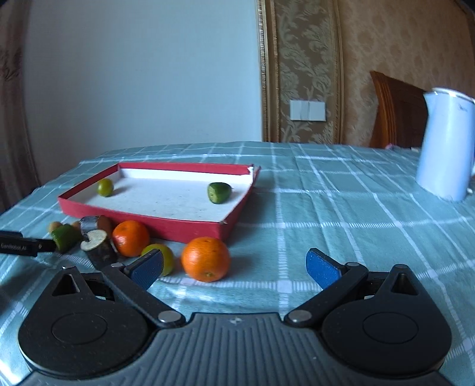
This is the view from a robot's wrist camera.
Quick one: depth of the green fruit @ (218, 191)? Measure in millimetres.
327 millimetres.
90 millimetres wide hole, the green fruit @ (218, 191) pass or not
Yep.
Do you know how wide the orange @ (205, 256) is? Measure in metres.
0.042 metres.
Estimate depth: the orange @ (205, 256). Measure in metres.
0.182 metres.
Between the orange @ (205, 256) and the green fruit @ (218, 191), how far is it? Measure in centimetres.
15.7 centimetres.
